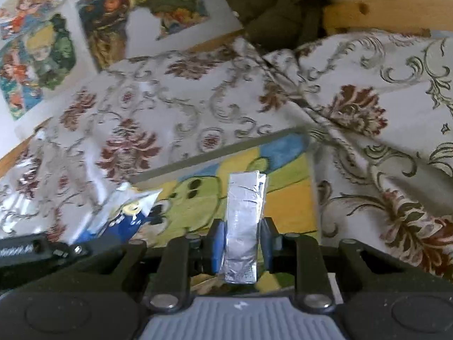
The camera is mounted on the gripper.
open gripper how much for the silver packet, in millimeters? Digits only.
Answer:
15
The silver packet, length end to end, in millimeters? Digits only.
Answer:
57
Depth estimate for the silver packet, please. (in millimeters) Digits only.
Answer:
132
